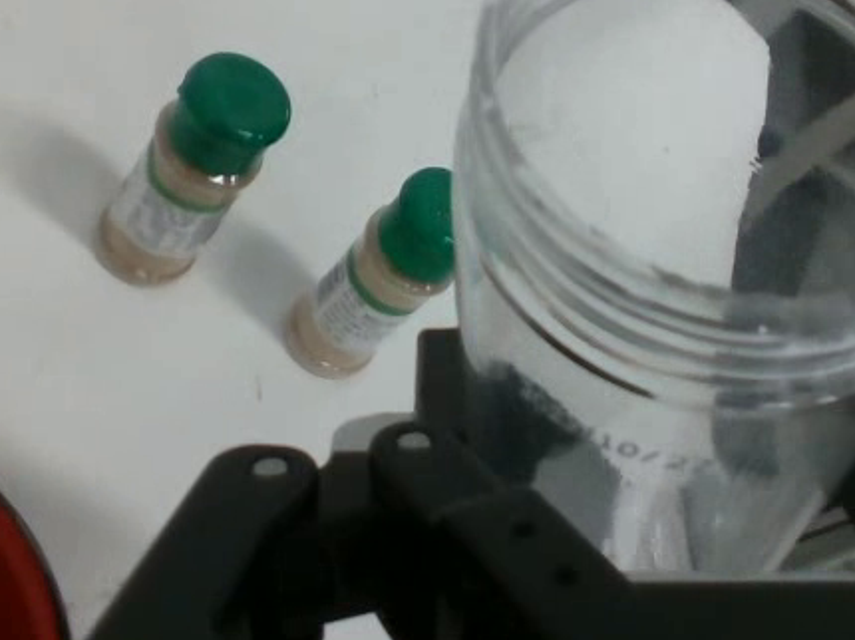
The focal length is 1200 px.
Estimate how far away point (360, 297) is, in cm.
43.4
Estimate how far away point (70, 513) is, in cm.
39.8
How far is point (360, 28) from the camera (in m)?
0.58
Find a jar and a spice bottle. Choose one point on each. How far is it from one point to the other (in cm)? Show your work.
Jar: pixel (686, 386), depth ≈ 14.3 cm
Spice bottle: pixel (231, 112), depth ≈ 38.2 cm
Difference across the image ≈ 11.4 cm
Depth difference = 38.2 - 14.3 = 23.9 cm
Distance = sqrt(difference across the image^2 + depth difference^2) = sqrt(11.4^2 + 23.9^2) = 26.5 cm
